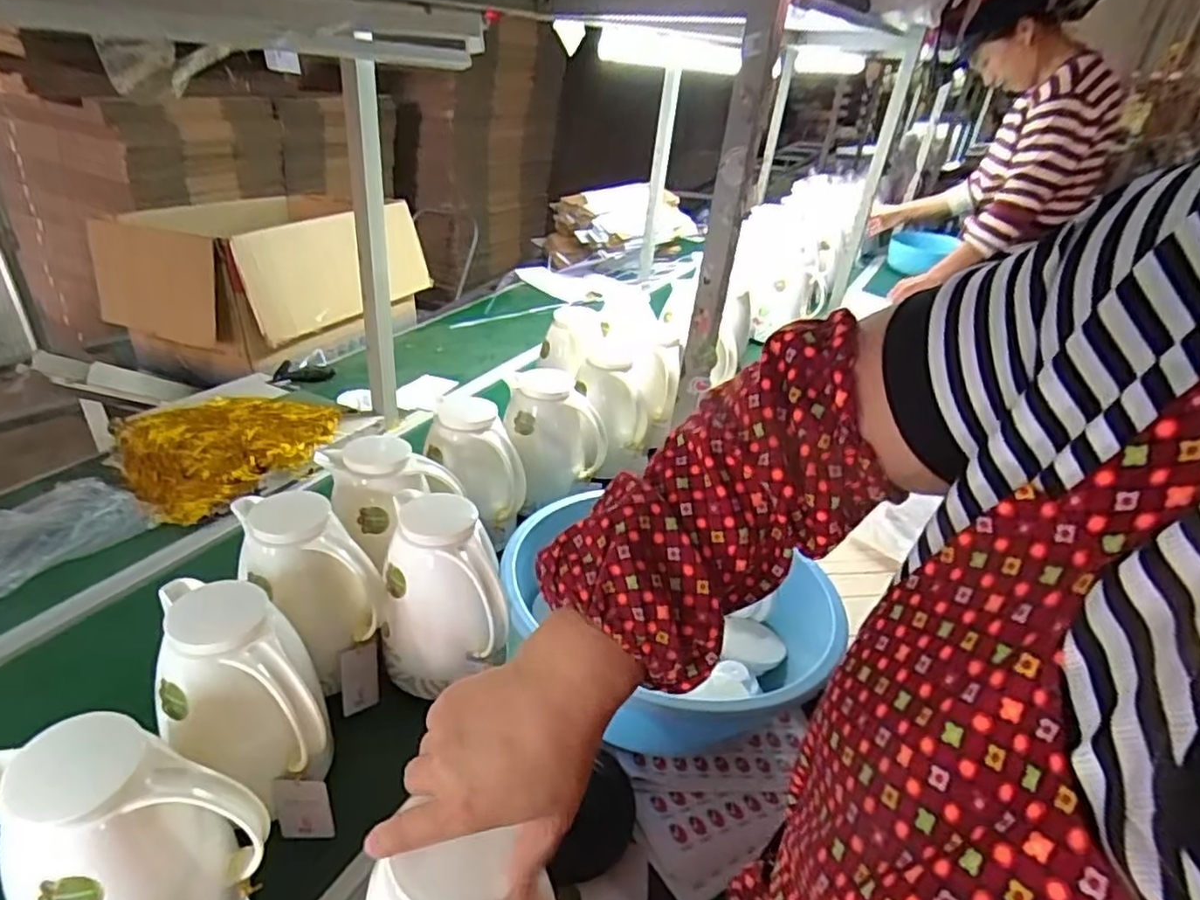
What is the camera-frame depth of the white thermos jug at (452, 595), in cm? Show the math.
Edges: (440, 492), (431, 700)
Actual size parallel to the image plane ~ 22.8 cm
Size in pixels = sqrt((440 - 431)**2 + (700 - 492)**2) = 208 px
Focal length ~ 670 px
Depth = focal length * actual size / size in pixels = 670 * 22.8 / 208 = 73.4 cm
